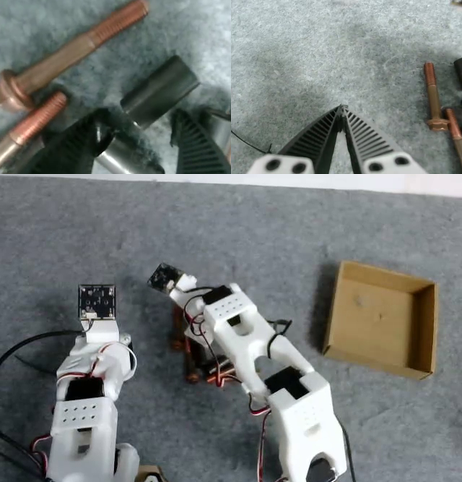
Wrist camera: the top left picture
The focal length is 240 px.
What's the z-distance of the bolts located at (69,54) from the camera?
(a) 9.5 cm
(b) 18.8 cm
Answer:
a
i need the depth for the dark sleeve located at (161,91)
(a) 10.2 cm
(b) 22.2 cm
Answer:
a
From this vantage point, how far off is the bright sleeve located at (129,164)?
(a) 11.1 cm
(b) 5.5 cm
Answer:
a
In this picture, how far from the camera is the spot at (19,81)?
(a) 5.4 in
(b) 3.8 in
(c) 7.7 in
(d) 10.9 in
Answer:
b
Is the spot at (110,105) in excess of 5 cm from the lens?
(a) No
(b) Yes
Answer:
b
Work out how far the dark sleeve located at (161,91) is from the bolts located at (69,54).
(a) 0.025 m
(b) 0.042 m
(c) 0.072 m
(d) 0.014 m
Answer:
b
